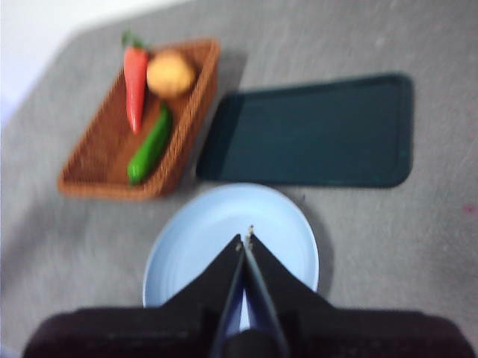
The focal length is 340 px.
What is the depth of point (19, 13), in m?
0.88
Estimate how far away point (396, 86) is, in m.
0.41
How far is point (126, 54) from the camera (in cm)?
56.0
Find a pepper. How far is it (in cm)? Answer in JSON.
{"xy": [143, 162], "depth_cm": 47.1}
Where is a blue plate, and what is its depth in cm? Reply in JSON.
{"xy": [202, 229], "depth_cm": 41.9}
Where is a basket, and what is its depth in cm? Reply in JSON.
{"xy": [93, 171], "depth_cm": 51.9}
